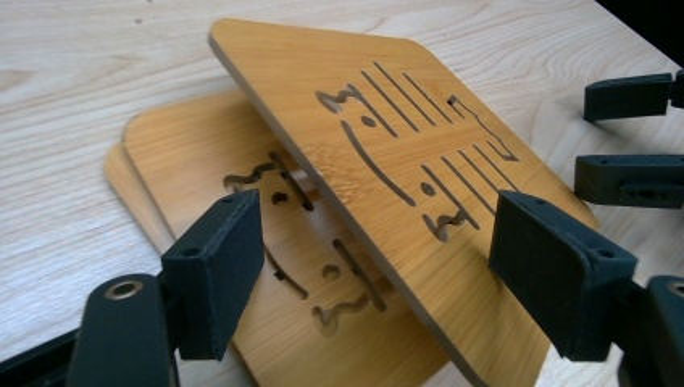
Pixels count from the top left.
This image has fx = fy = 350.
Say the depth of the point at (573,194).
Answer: The depth is 17.1 centimetres.
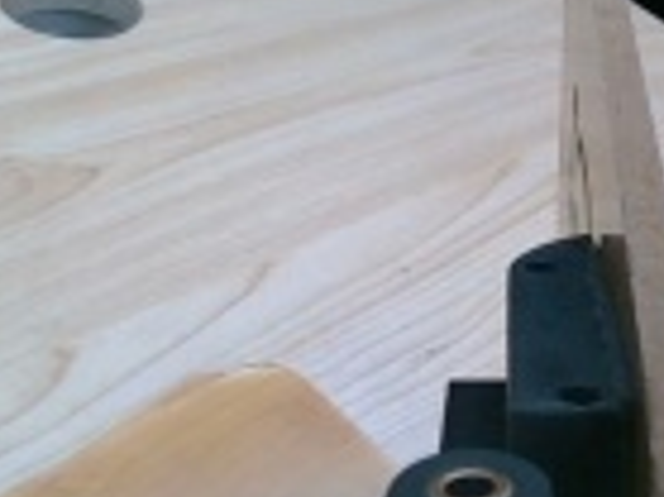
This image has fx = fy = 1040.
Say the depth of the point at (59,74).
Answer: The depth is 37.0 centimetres.
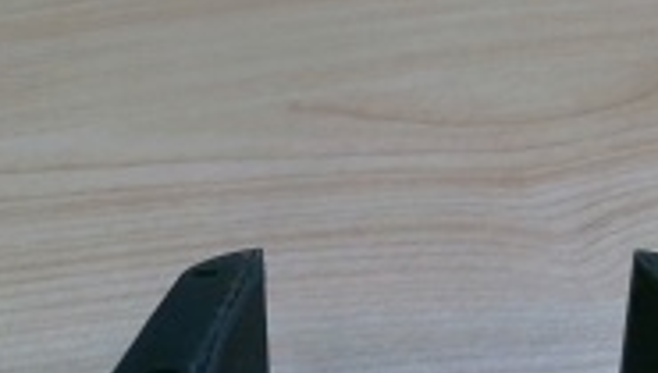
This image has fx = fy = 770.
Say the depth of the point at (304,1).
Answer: The depth is 20.7 centimetres.
